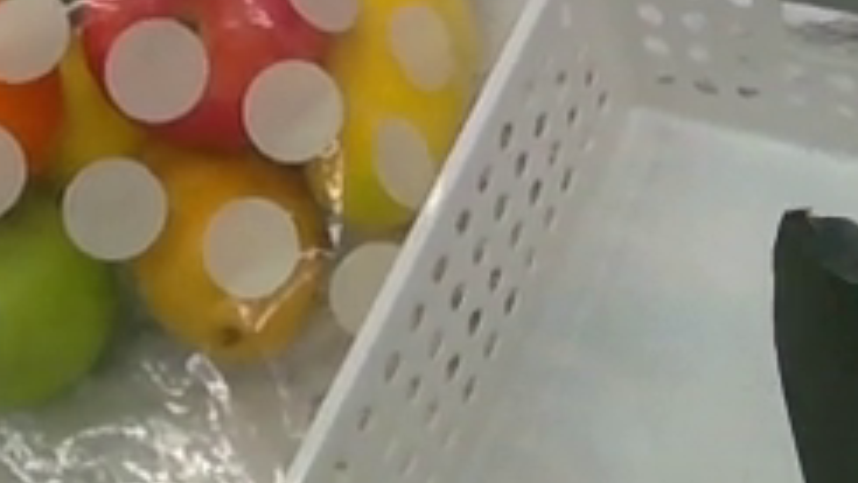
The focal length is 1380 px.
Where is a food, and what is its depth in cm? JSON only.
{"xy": [229, 281], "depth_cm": 40.5}
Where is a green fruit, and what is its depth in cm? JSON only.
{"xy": [50, 292], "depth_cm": 41.9}
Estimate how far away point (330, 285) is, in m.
0.407
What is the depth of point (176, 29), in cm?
39.8
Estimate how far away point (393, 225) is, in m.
0.412
